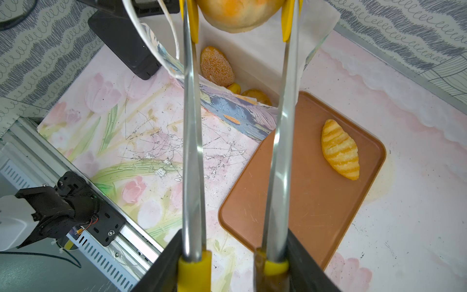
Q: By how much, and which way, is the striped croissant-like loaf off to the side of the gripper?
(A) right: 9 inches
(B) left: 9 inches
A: A
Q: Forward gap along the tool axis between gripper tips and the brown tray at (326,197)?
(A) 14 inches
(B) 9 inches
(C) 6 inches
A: B
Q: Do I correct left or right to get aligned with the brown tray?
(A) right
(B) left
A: A
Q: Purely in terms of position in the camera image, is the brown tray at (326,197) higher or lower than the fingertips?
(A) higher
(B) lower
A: A
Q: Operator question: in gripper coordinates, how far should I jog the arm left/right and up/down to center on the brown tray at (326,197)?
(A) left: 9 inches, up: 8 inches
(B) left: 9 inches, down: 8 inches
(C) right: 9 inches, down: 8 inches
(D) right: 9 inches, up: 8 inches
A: C
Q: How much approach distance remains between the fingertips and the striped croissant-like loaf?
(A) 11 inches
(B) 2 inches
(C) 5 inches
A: A
